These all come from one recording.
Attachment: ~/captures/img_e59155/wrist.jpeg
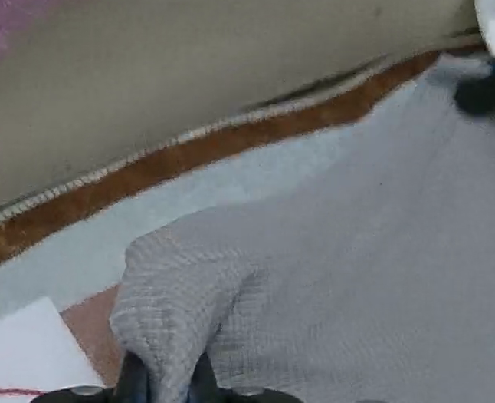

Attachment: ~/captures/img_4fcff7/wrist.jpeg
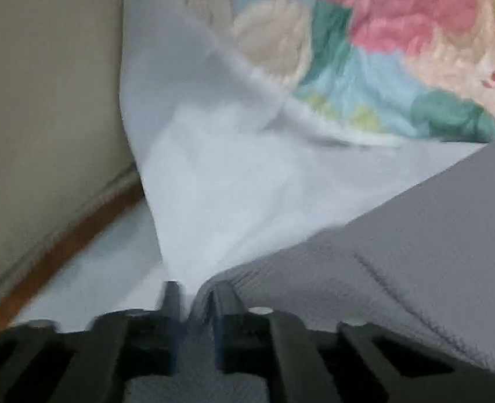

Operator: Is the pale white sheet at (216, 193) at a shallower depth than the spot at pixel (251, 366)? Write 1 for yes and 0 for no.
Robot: 0
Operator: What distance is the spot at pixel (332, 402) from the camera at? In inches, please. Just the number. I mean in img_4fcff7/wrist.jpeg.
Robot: 2.6
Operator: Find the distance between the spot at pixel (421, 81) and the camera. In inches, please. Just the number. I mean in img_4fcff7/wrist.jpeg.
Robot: 9.1
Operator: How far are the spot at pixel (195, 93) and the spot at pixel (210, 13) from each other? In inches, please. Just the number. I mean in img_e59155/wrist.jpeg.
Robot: 1.6
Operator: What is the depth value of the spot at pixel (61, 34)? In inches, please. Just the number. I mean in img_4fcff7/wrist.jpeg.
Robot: 6.2
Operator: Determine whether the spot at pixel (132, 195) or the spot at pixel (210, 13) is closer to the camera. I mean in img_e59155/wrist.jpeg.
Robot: spot at pixel (210, 13)
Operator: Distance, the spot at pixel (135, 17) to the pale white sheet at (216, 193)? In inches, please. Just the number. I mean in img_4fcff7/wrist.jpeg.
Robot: 3.3
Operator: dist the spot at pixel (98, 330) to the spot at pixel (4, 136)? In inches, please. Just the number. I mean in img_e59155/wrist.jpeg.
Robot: 3.1
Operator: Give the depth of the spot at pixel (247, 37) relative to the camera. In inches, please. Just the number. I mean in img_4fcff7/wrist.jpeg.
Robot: 7.1
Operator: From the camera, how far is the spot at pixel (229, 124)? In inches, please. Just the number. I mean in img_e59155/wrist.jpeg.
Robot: 10.6
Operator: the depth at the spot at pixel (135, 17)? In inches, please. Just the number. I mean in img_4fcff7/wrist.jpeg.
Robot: 6.4
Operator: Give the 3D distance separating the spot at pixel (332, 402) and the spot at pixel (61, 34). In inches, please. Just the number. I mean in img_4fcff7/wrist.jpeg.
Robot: 6.5
